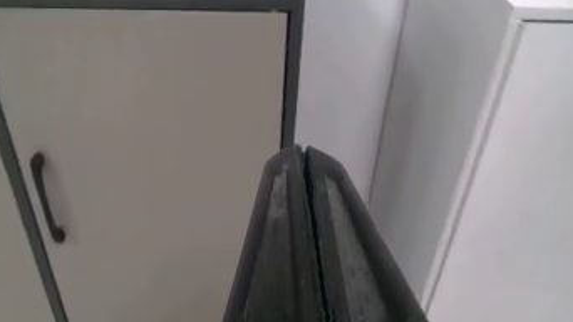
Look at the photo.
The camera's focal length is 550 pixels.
Q: pixel (x=431, y=297) vs pixel (x=62, y=86), which is further away
Return JSON.
A: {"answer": "pixel (x=431, y=297)"}
Q: Between pixel (x=538, y=321) and pixel (x=10, y=10), which is nearer the lens? Return JSON.
A: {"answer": "pixel (x=10, y=10)"}
Q: what's the real distance pixel (x=526, y=15) to pixel (x=500, y=136)
(Unit: inches) Return JSON.
A: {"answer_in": 4.2}
Q: How far apart are pixel (x=10, y=10) and pixel (x=538, y=321) in real space, point to point, in inches? Return JSON.
A: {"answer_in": 24.3}
Q: the depth at pixel (x=500, y=136), in inches? Return JSON.
A: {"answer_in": 19.1}
Q: depth of pixel (x=526, y=15)
(Unit: inches) Return JSON.
A: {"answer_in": 16.6}
Q: For this image, determine the depth of pixel (x=175, y=10). (Unit: inches) Return JSON.
A: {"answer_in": 16.1}
